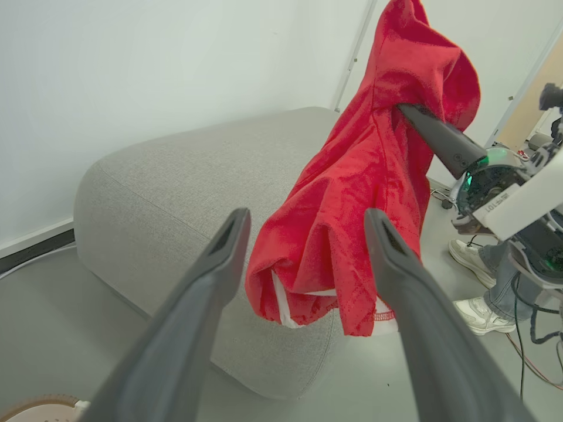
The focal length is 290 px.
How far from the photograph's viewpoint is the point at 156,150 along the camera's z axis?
52.6cm

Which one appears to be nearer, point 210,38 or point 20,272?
point 20,272

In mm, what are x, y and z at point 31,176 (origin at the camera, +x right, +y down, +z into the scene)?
(-469, -66, 546)

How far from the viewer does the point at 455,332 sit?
2.45 inches

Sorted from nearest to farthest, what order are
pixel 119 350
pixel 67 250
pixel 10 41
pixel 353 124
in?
pixel 353 124, pixel 10 41, pixel 119 350, pixel 67 250

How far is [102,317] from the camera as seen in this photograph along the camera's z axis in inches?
22.29

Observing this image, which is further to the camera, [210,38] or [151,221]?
[210,38]

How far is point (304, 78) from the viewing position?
1243 mm

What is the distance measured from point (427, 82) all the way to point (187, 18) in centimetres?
63.5

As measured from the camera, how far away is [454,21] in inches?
47.24

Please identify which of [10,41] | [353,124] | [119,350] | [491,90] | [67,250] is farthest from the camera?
[491,90]

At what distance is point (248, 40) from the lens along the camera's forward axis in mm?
826

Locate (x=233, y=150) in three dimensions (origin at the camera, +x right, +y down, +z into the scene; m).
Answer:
(-0.094, -0.120, 0.574)

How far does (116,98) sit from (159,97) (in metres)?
0.10

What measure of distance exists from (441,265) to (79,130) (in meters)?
1.18

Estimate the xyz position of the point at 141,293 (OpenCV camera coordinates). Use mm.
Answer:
(-224, 133, 474)

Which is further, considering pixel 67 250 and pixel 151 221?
pixel 67 250

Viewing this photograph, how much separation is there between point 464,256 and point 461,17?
42.05 inches

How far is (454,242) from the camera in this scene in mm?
1184

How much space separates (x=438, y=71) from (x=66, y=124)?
25.01 inches

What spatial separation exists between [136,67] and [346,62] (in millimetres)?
1169

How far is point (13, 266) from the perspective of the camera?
23.24 inches

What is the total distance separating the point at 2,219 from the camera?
21.32 inches
